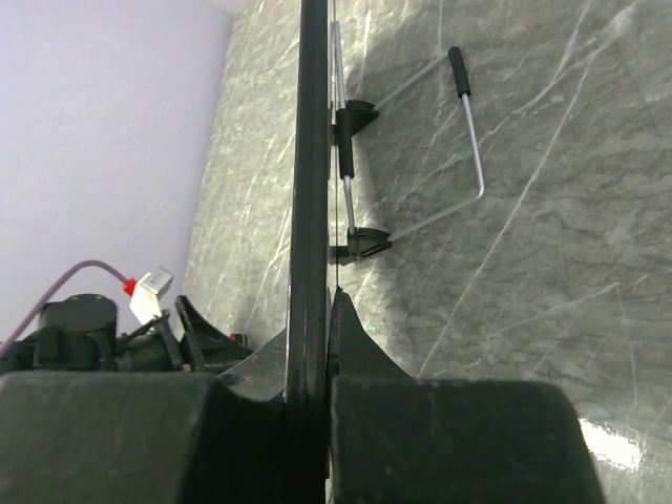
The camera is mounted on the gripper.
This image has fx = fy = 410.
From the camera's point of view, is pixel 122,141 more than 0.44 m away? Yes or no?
yes

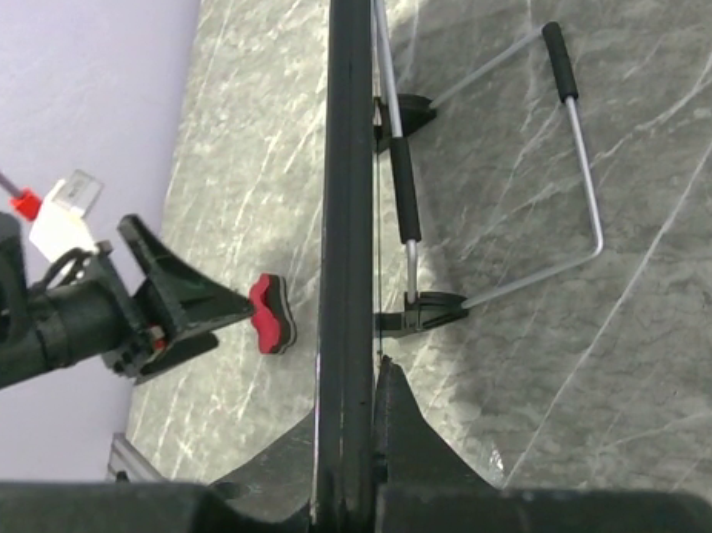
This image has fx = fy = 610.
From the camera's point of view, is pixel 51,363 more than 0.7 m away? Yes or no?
no

